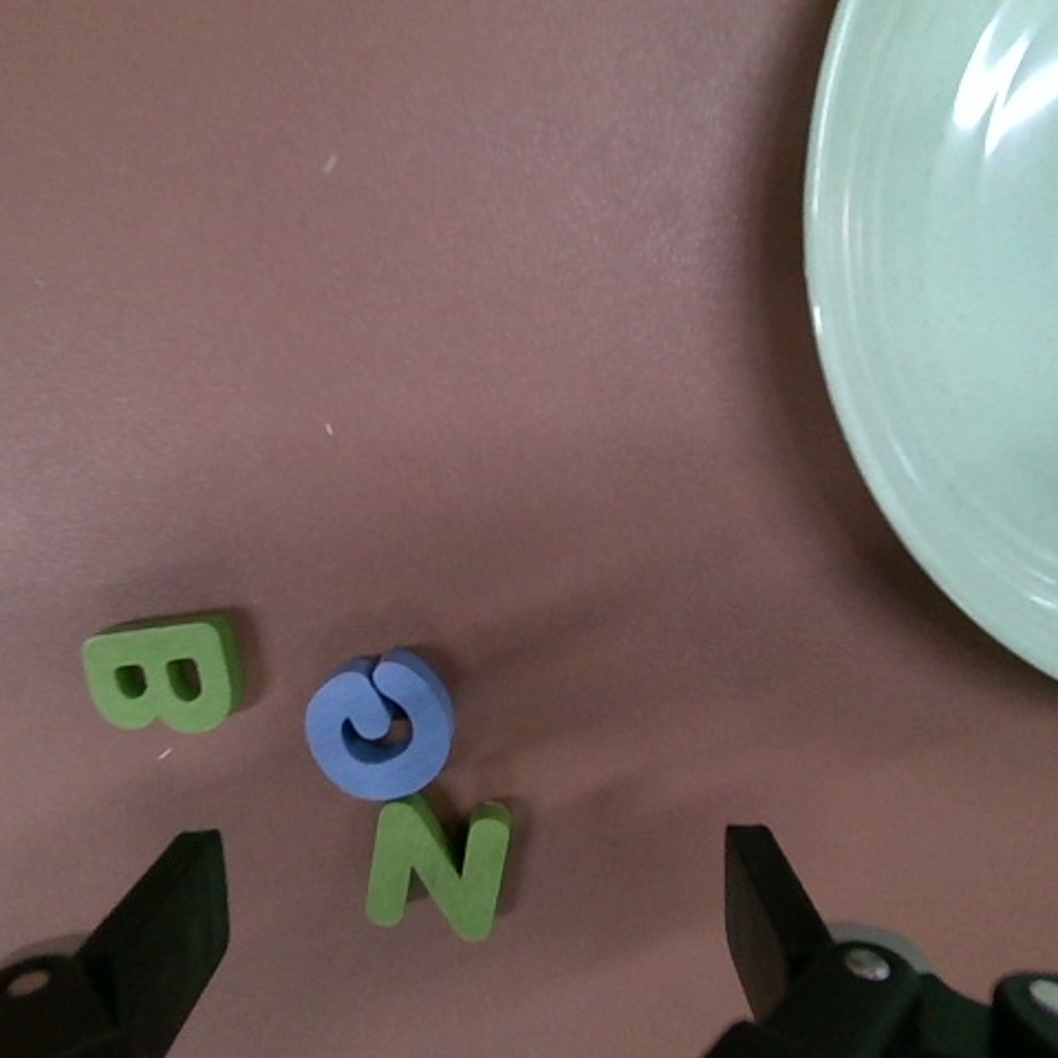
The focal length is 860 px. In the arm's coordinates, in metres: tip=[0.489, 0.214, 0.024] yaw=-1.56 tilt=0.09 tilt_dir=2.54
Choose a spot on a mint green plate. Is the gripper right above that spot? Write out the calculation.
Mint green plate: at (1019, 177)
Where the gripper would land: (489, 769)
Gap right in the image: about 0.104 m
Gap up in the image: about 0.125 m
Image right, in the arm's axes = (cos(yaw), sin(yaw)) = (cos(-1.56), sin(-1.56)) = (0.011, -1.000)
Image up, in the arm's axes = (-sin(yaw), cos(yaw)) = (1.000, 0.011)
Move = gap right * image right + gap up * image up = 0.104 * (0.011, -1.000) + 0.125 * (1.000, 0.011) = (0.126, -0.103) m
Target = tip + move = (0.489, 0.214) + (0.126, -0.103) = (0.615, 0.111) m
Length of the move = sqrt(0.126^2 + (-0.103)^2) = 0.163 m
Lined up (within 0.02 m)? 0.163 >= 0.02, so no
